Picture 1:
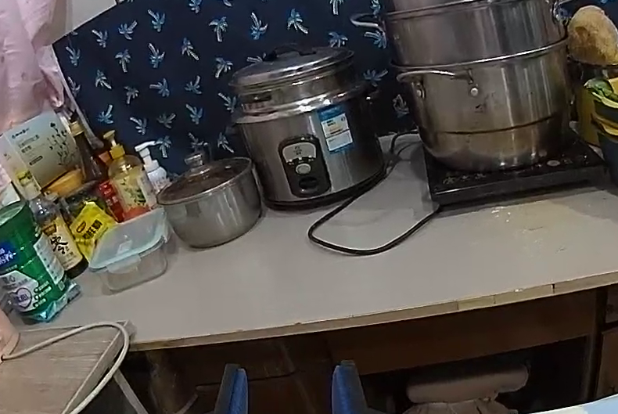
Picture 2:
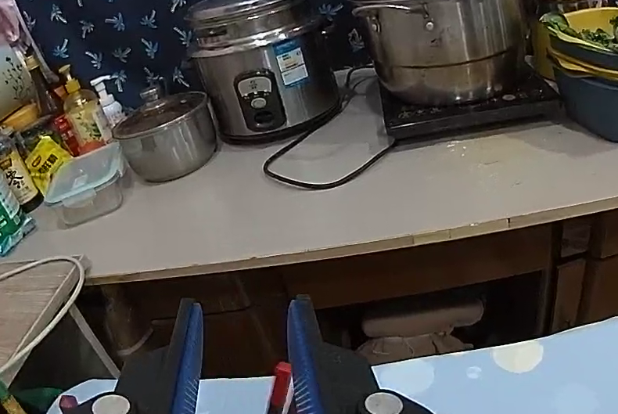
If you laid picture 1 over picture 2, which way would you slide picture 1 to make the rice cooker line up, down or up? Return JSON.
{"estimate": "up"}
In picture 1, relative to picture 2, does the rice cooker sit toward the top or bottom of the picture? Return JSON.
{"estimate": "bottom"}
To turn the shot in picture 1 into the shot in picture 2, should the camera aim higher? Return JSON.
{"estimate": "no"}
